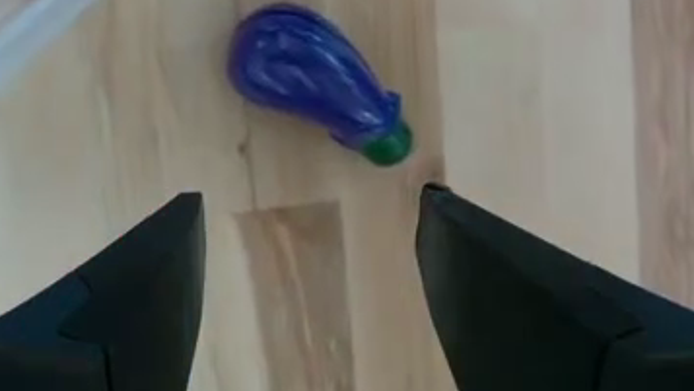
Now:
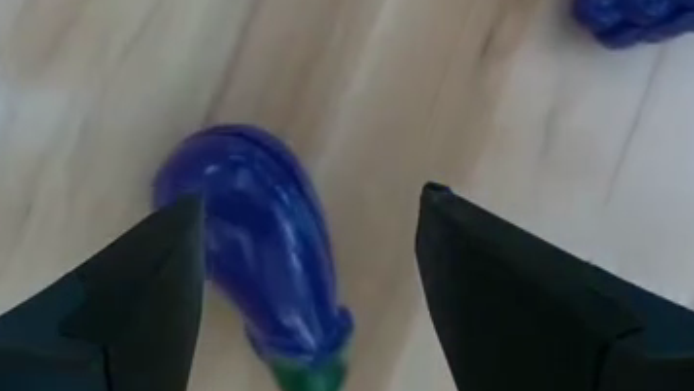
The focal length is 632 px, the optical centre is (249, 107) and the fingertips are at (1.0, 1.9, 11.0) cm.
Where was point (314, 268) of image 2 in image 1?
[362, 79]
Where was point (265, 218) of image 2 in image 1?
[309, 58]
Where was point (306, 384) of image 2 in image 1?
[387, 147]
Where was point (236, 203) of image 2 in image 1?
[285, 56]
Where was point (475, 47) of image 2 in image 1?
out of view
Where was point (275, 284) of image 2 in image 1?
[338, 96]
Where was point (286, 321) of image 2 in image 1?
[358, 117]
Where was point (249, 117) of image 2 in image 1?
out of view
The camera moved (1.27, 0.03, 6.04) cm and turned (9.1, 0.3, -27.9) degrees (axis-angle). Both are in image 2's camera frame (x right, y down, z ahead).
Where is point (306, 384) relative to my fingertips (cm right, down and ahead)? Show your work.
Same point in image 1: (387, 147)
Lens distortion: small
Without the rotation = (387, 147) rotated by (-9.1, -0.3, 27.9) degrees = (328, 307)
Disparity in y = 307 − 384 = -77 px
Pixels from centre = 307 − 107 = 200 px
Depth = (focal length × move down − pixels from centre × move ahead) / disparity = (632 × 0.03 − 200 × 6.04) / (-77) = (18.96 − 1208) / (-77) = -1189.04 / (-77) = 15.4 cm
Right of the camera = (x − centre x) × depth / focal length = (306 − 249) × 15.4 / 632 = 1.4 cm
Down from the camera = (y − centre y) × depth / focal length = (384 − 107) × 15.4 / 632 = 6.7 cm
From the fingertips = (right, down, depth) − fingertips = (1.4, 6.7, 15.4) − (1.0, 1.9, 11.0) = (0.4, 4.8, 4.4) cm
Between the fingers? no
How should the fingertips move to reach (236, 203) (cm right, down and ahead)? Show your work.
Same point in image 1: (285, 56)
Lens distortion: small
Without the rotation = (285, 56) rotated by (-9.1, -0.3, 27.9) degrees = (278, 175)
Disparity in x = 278 − 236 = 42 px
Pixels from centre = 278 − 249 = 29 px
Depth = (focal length × move right − pixels from centre × move ahead) / disparity = (632 × 1.27 − 29 × 6.04) / 42 = (802.64 − 175.16) / 42 = 627.48 / 42 = 14.9 cm
Right of the camera = (x − centre x) × depth / focal length = (236 − 249) × 14.9 / 632 = -0.3 cm
Down from the camera = (y − centre y) × depth / focal length = (203 − 107) × 14.9 / 632 = 2.3 cm
From the fingertips = (right, down, depth) − fingertips = (-0.3, 2.3, 14.9) − (1.0, 1.9, 11.0) = (-1.3, 0.4, 3.9) cm
Between the fingers? no
